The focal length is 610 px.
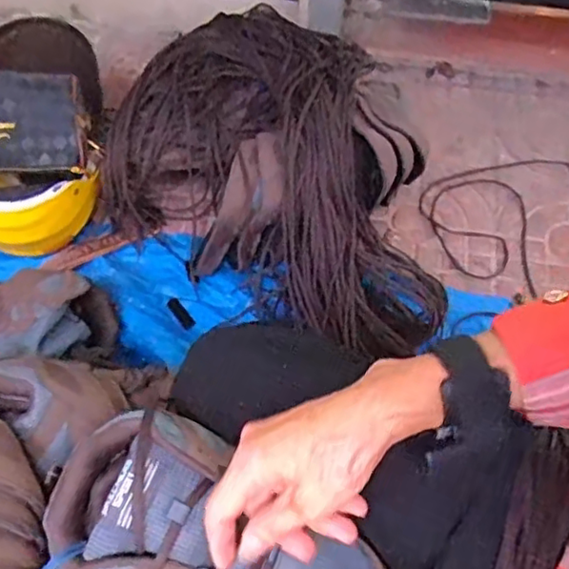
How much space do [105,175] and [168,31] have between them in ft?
1.619

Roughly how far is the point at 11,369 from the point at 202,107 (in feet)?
1.860

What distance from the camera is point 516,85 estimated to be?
115.7 cm

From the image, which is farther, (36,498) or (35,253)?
(35,253)

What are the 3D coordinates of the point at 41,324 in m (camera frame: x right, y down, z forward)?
(-0.291, 0.048, 0.735)

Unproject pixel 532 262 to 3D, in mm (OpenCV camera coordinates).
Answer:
(390, -34, 963)

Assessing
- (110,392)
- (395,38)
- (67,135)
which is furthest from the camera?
(395,38)

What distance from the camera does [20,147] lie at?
2.857 ft

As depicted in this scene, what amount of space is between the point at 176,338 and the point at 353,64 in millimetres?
498

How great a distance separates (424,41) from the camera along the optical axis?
119.1 cm

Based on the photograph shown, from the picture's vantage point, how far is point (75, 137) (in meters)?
0.875

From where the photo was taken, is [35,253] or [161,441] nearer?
[161,441]

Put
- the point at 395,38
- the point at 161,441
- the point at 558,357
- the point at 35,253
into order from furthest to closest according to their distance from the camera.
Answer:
the point at 395,38 > the point at 35,253 > the point at 161,441 > the point at 558,357

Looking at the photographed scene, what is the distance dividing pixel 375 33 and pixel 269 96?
38.9 cm

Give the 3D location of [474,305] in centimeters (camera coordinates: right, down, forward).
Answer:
(27.6, 3.1, 88.8)

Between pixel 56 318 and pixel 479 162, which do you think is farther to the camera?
pixel 479 162

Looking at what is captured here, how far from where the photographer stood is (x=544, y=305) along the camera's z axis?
13.10 inches

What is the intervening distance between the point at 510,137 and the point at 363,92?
13.53 inches

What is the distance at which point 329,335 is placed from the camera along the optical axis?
0.825 m

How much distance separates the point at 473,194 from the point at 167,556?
83.4 centimetres

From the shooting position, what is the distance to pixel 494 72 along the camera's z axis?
1.165 meters

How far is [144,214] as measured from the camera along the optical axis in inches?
37.31

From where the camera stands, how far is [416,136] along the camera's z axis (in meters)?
0.879
